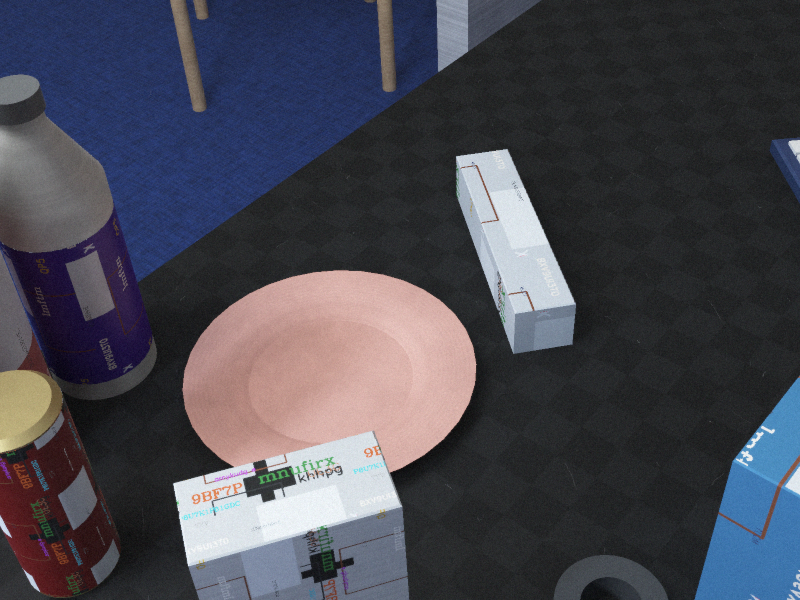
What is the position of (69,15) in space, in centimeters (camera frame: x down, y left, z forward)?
(-64.9, 75.4, 239.2)

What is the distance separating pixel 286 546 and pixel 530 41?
0.697m

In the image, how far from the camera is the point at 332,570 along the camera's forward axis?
0.428 m

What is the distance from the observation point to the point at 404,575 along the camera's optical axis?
44.7cm

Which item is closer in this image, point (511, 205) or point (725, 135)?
point (511, 205)

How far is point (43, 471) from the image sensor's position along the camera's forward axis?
0.506m

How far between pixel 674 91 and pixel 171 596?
609 millimetres

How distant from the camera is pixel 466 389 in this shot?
25.87 inches

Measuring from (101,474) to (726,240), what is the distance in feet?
1.532

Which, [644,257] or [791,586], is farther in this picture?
[644,257]

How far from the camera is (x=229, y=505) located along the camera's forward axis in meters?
0.416

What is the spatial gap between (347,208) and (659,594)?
39.7 cm

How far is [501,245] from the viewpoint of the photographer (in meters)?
0.719

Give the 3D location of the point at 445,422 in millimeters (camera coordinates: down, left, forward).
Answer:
(75, -28, 639)

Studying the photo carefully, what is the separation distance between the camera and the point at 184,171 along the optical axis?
6.328 feet

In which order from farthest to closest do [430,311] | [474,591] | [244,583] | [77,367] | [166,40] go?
1. [166,40]
2. [430,311]
3. [77,367]
4. [474,591]
5. [244,583]

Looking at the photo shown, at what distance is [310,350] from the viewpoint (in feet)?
2.303

